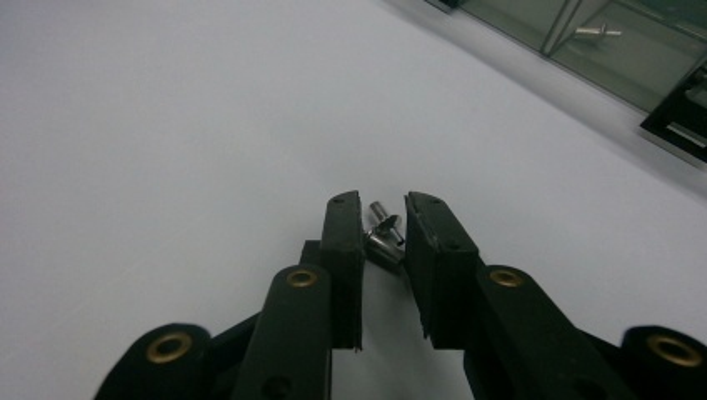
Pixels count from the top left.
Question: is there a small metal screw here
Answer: yes

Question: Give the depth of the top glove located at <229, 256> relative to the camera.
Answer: I can't spot any top glove.

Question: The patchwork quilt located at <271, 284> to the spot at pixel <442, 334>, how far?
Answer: I can't find the patchwork quilt in this picture.

